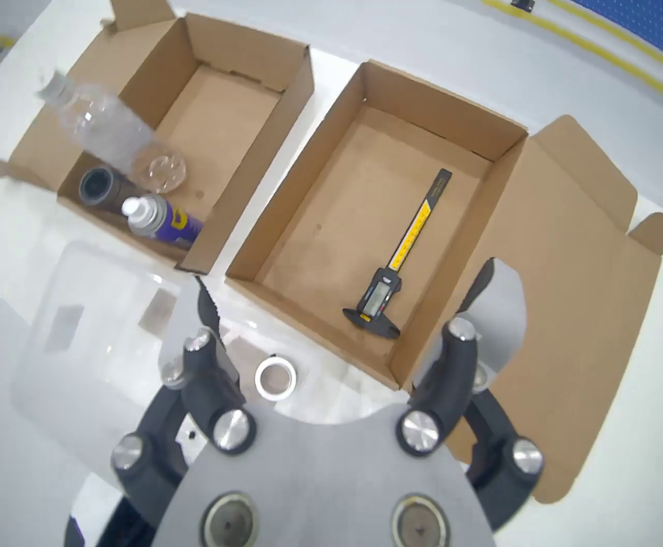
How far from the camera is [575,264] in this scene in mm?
270

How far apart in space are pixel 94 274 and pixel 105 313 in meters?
0.067

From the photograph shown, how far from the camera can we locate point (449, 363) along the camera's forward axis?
7.2 centimetres

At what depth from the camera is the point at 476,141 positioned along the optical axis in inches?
12.28

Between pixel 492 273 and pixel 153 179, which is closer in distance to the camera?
pixel 492 273

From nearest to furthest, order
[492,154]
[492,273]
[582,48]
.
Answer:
1. [492,273]
2. [492,154]
3. [582,48]

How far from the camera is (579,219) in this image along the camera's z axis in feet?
0.899

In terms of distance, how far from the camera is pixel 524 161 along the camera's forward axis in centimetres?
26.0

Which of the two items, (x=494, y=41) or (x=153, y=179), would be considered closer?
(x=153, y=179)

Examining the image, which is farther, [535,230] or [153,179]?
[153,179]

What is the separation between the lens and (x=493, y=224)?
0.822 feet

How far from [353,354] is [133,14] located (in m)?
0.621

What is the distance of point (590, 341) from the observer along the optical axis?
0.904 ft

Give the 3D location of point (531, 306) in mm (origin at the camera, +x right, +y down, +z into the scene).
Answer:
(211, 46, 254)

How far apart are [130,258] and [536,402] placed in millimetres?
536

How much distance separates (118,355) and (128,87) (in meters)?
0.368

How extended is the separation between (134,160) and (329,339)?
30.1 centimetres

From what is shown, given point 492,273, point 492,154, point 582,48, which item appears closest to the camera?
point 492,273

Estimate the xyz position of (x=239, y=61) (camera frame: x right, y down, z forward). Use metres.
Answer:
(-0.134, -0.296, 0.349)

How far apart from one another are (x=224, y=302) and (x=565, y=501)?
1.597 ft

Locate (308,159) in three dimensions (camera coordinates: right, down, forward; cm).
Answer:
(-2.7, -12.6, 30.0)

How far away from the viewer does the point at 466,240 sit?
0.276 m

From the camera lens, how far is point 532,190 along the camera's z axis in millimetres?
261
